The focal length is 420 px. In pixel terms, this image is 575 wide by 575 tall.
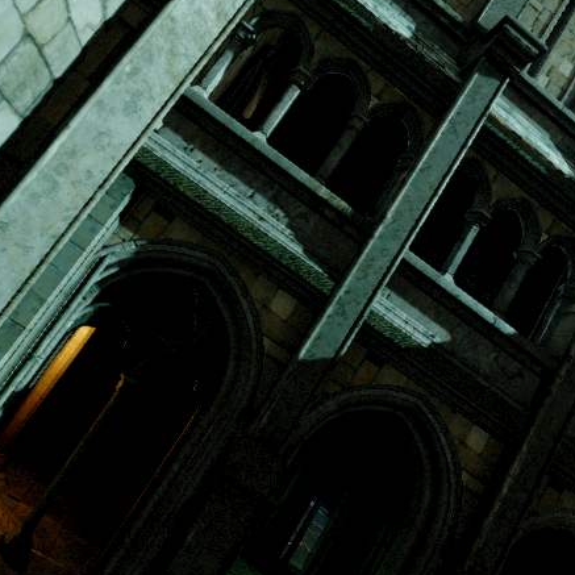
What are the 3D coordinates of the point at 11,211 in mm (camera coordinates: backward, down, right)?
(-3119, -589, -2123)

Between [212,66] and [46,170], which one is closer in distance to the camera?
[46,170]

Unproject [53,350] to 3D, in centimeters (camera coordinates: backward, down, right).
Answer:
(-480, 73, -275)

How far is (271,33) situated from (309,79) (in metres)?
3.27

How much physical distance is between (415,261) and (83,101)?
13.5ft

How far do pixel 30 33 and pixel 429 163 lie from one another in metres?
4.55

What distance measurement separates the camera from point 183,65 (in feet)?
12.4

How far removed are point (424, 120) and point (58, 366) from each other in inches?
277

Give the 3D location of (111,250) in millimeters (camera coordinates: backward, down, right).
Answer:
(-4743, -430, -2039)

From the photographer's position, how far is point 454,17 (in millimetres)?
7481

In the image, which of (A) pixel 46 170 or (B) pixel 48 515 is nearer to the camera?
(A) pixel 46 170

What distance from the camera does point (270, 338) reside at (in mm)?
5144

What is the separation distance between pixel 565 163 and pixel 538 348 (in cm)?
304

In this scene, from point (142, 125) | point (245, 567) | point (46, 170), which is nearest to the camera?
point (46, 170)

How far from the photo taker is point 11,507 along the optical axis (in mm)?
6341

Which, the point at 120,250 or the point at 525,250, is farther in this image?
the point at 525,250

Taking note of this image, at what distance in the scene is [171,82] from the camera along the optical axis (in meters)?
3.74

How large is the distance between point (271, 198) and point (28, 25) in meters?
3.03

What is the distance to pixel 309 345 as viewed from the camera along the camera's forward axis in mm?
5000

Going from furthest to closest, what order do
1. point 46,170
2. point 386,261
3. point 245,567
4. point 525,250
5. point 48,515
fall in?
point 245,567 > point 48,515 > point 525,250 > point 386,261 > point 46,170

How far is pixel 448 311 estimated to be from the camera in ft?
18.9

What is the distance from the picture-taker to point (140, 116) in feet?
11.9

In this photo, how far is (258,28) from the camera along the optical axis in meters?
5.56
